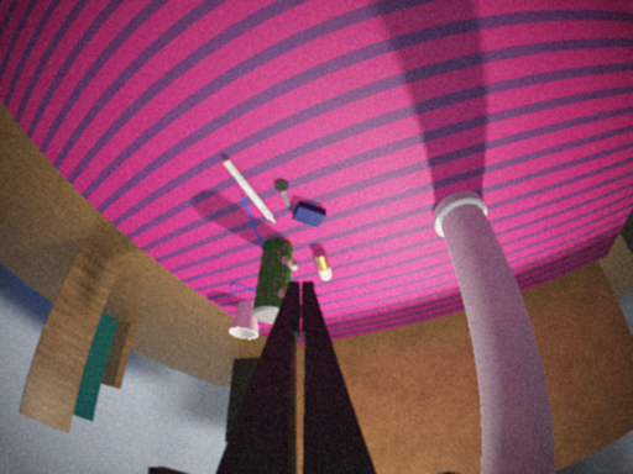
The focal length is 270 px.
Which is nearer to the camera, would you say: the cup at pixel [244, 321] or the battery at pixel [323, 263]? the battery
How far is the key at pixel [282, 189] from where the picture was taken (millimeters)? around 372 mm
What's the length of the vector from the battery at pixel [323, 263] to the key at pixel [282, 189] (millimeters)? around 159 mm
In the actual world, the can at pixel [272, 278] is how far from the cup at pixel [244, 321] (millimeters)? around 244 mm
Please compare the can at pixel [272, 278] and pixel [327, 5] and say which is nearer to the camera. pixel [327, 5]
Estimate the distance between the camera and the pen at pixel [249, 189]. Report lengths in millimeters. around 364 mm
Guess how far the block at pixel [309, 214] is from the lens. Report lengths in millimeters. around 391 mm
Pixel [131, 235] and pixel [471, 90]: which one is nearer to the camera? pixel [471, 90]
